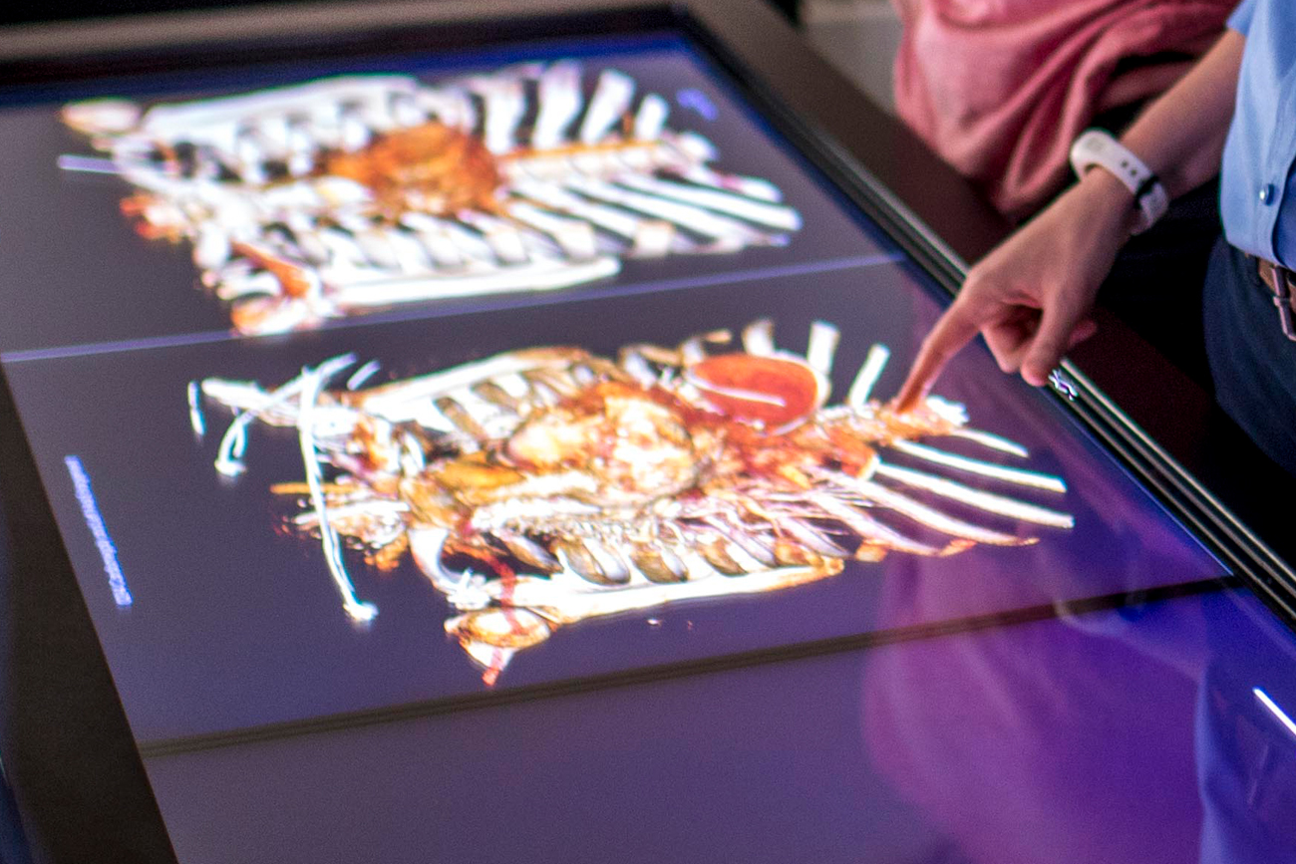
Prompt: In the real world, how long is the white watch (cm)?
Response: The maximum extent of the white watch is roughly 6.3 centimetres.

